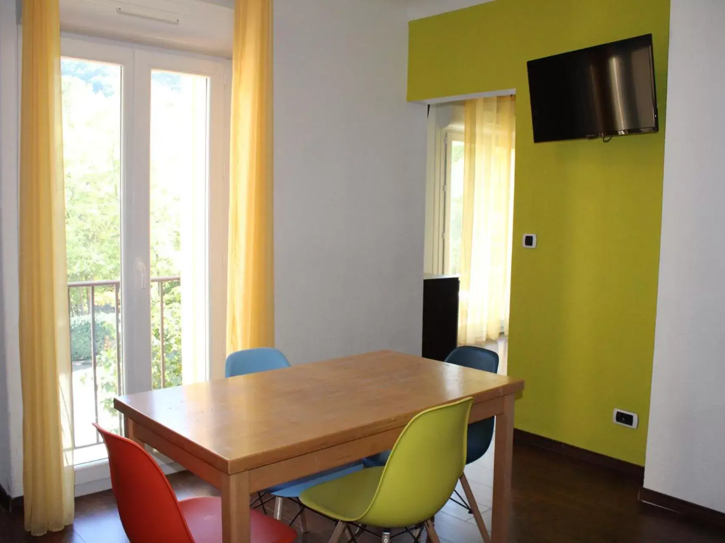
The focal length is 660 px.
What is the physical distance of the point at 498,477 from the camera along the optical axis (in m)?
2.81

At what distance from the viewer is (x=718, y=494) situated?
10.8 ft

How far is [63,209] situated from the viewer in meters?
3.13

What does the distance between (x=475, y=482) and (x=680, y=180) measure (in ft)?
6.40

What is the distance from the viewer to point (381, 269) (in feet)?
16.4

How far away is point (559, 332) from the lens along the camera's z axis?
4258mm

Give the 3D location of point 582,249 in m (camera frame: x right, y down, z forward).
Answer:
(1.36, -0.14, 4.12)

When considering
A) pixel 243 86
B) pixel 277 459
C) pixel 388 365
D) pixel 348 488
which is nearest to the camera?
pixel 277 459

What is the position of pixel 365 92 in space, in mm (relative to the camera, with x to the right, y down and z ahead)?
(18, -1297, 4767)

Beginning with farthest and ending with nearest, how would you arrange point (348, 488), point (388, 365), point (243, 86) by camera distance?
point (243, 86) > point (388, 365) > point (348, 488)

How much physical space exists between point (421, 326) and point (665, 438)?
2216mm

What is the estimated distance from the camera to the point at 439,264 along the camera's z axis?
7.12 meters

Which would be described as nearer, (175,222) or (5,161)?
(5,161)

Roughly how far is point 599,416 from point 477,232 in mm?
3386

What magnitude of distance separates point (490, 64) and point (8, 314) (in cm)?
333

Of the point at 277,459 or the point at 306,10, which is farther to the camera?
the point at 306,10

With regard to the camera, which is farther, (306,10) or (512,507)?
(306,10)

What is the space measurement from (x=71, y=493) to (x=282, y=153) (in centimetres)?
233

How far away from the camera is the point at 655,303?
3.82 m

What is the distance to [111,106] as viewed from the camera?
3.52 m

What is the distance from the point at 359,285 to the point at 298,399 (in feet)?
8.11

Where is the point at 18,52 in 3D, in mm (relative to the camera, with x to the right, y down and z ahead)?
(-1631, -1037, 3084)

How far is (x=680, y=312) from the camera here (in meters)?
3.39
